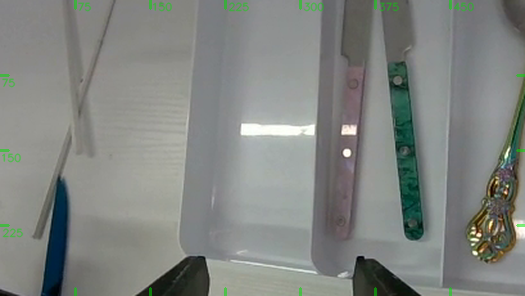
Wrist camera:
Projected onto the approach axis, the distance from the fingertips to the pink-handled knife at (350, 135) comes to 17.7 centimetres.
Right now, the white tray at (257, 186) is 22.7 centimetres from the gripper tips.
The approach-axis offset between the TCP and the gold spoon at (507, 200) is 12.1 centimetres.
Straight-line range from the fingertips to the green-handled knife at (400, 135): 20.5 centimetres.
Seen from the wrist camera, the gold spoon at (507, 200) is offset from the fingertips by 14.0 centimetres to the right.
